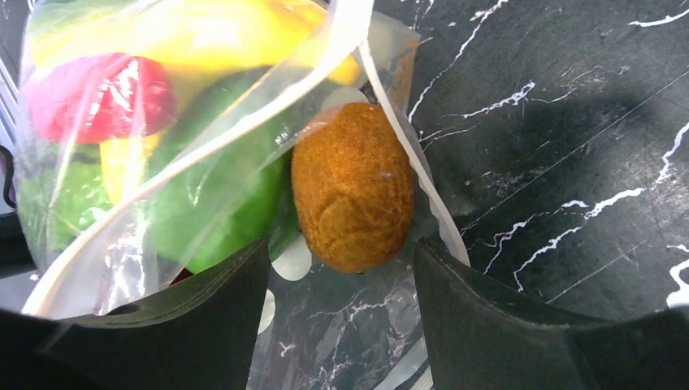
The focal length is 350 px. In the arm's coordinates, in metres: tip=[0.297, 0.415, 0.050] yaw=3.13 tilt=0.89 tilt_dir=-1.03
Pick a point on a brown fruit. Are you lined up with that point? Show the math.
Brown fruit: pixel (353, 174)
Going straight down, the gripper lands at: (326, 240)
Offset right in the image ≈ 0.021 m
Offset up in the image ≈ 0.029 m
Image right, in the arm's axes = (cos(yaw), sin(yaw)) = (cos(3.13), sin(3.13)) = (-1.000, 0.012)
Image up, in the arm's axes = (-sin(yaw), cos(yaw)) = (-0.012, -1.000)
Move = offset right × image right + offset up × image up = 0.021 × (-1.000, 0.012) + 0.029 × (-0.012, -1.000) = (-0.021, -0.029) m
New position = tip + move = (0.297, 0.415) + (-0.021, -0.029) = (0.276, 0.386) m
Distance to move = √((-0.021)² + (-0.029)²) = 0.036 m
Lined up (within 0.02 m)? 0.036 ≥ 0.02, so no
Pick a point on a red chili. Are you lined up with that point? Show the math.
Red chili: pixel (104, 97)
Going straight down, the gripper lands at: (326, 240)
Offset right in the image ≈ -0.055 m
Offset up in the image ≈ 0.056 m
Image right, in the arm's axes = (cos(yaw), sin(yaw)) = (cos(3.13), sin(3.13)) = (-1.000, 0.012)
Image up, in the arm's axes = (-sin(yaw), cos(yaw)) = (-0.012, -1.000)
Move = offset right × image right + offset up × image up = -0.055 × (-1.000, 0.012) + 0.056 × (-0.012, -1.000) = (0.054, -0.057) m
New position = tip + move = (0.297, 0.415) + (0.054, -0.057) = (0.351, 0.358) m
Distance to move = √(0.054² + (-0.057)²) = 0.079 m
Lined up (within 0.02 m)? 0.079 ≥ 0.02, so no
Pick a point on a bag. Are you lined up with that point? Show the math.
Bag: pixel (190, 83)
Going straight down, the gripper lands at: (326, 240)
Offset right in the image ≈ -0.033 m
Offset up in the image ≈ 0.062 m
Image right, in the arm's axes = (cos(yaw), sin(yaw)) = (cos(3.13), sin(3.13)) = (-1.000, 0.012)
Image up, in the arm's axes = (-sin(yaw), cos(yaw)) = (-0.012, -1.000)
Move = offset right × image right + offset up × image up = -0.033 × (-1.000, 0.012) + 0.062 × (-0.012, -1.000) = (0.032, -0.062) m
New position = tip + move = (0.297, 0.415) + (0.032, -0.062) = (0.329, 0.353) m
Distance to move = √(0.032² + (-0.062)²) = 0.070 m
Lined up (within 0.02 m)? 0.070 ≥ 0.02, so no
